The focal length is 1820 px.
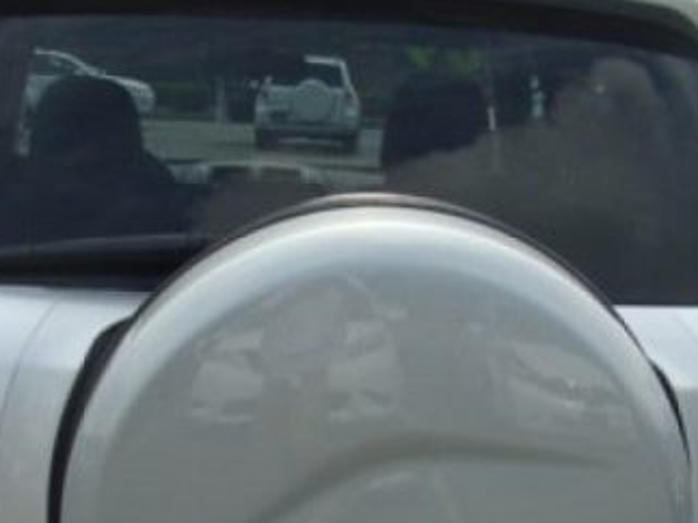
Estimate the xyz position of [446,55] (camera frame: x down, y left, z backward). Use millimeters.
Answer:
(-317, -148, -2876)

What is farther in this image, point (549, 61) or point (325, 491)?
point (549, 61)

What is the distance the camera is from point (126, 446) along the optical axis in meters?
2.35

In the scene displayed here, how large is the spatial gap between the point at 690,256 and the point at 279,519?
85 centimetres

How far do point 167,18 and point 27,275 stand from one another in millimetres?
470

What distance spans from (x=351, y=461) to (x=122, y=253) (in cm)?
56

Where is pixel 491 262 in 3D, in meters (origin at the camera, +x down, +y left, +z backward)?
(0.00, -0.18, -2.41)

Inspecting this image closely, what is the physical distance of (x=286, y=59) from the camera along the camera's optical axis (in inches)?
113

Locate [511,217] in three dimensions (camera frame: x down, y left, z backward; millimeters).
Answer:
(-66, -245, -2816)

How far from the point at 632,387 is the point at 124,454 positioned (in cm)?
67

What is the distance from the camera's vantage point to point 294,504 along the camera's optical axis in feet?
7.69

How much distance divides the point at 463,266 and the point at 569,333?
162mm

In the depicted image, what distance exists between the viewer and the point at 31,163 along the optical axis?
2.80 metres

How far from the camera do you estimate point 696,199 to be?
2.87 meters

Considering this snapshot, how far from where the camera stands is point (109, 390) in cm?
239

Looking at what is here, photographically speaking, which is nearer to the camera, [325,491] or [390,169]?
[325,491]

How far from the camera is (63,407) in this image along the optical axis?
2.53 meters

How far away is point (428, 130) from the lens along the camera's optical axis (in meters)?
2.89

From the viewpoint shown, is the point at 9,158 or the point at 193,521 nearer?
the point at 193,521

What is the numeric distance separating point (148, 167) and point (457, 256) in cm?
64

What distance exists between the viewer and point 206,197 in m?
2.83
